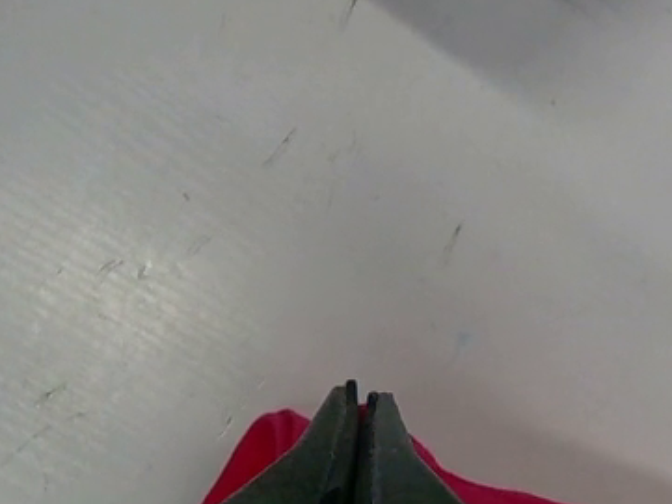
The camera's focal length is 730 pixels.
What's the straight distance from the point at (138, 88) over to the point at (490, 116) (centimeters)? 12 centimeters
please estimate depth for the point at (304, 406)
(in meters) 0.22 meters
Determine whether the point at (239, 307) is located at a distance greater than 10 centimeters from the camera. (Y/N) Y
